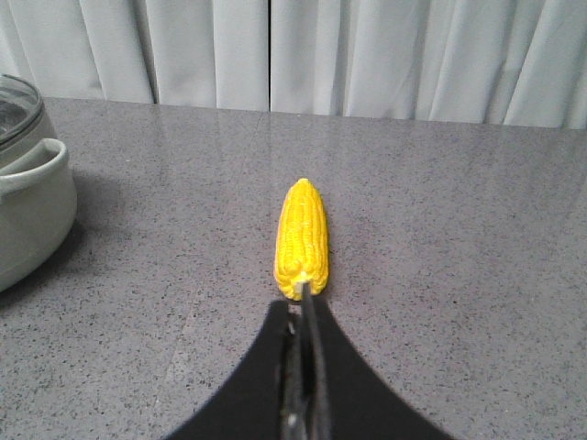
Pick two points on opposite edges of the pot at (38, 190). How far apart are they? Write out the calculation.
Real size ≈ 16.3 cm
Opposite edges: (38, 92), (38, 265)
Size in the image = 265 − 92 = 173 px
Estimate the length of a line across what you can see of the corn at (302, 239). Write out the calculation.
Real size ≈ 4.6 cm
Opposite edges: (277, 239), (326, 239)
Size in the image = 326 − 277 = 49 px
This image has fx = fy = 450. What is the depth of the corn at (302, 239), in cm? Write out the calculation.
Depth = focal length × real size ÷ size in the image = 450 × 4.6 ÷ 49 = 42.2 cm
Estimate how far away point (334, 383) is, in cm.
7.5
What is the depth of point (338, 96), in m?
0.75
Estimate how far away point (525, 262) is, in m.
0.46
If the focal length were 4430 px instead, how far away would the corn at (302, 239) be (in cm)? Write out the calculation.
Depth = focal length × real size ÷ size in the image = 4430 × 4.6 ÷ 49 = 415.9 cm
